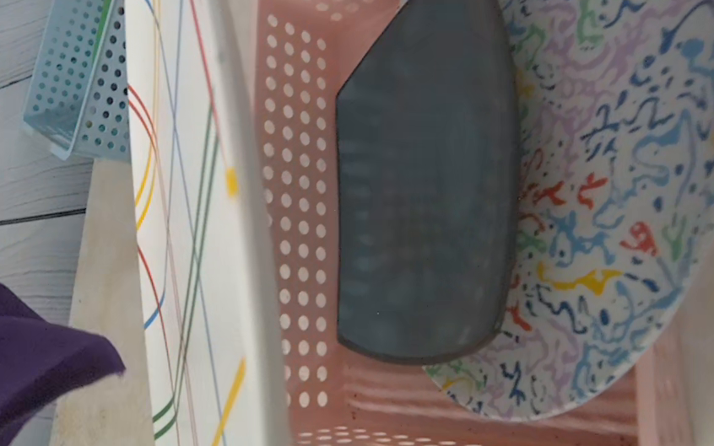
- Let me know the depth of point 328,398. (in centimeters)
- about 37 centimeters
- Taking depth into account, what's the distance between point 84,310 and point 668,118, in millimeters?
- about 629 millimeters
